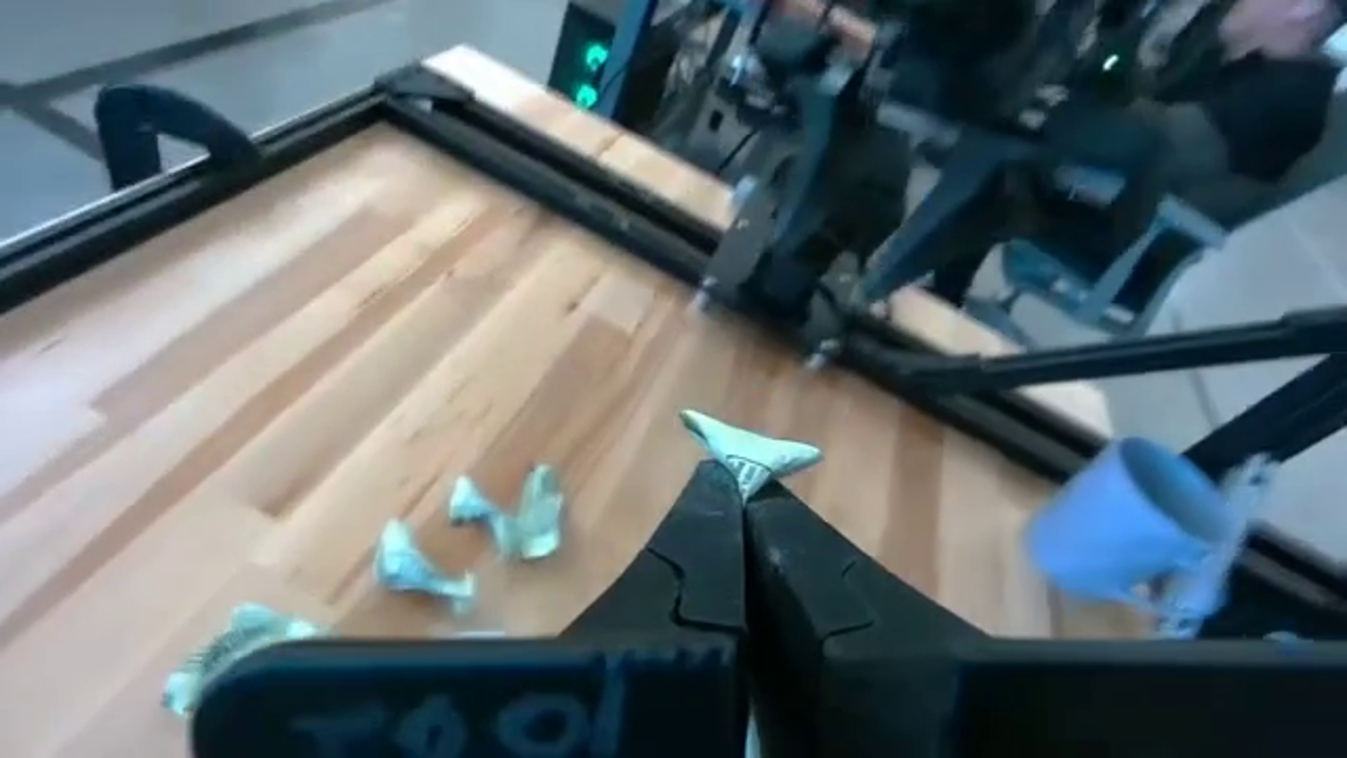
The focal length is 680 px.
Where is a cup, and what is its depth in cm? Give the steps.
Location: (1139, 519)
Opposite edges: (1063, 590), (1198, 470)
Size in the image = sqrt((1198 - 1063)^2 + (590 - 470)^2) = 181 px
True size: about 12.9 cm
Depth = focal length * true size / size in the image = 680 * 12.9 / 181 = 48.5 cm
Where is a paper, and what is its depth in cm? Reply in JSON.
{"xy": [184, 685], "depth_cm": 26.2}
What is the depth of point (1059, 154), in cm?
24.5
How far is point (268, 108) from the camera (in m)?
1.930
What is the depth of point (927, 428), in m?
0.575
